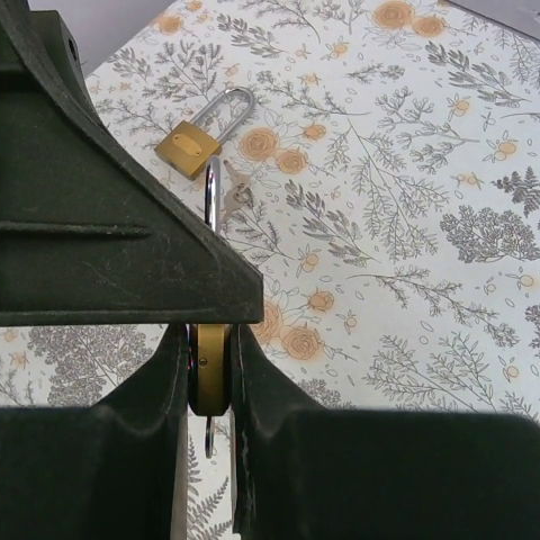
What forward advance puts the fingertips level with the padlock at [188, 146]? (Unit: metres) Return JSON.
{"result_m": 0.301}
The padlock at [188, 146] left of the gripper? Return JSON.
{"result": true}
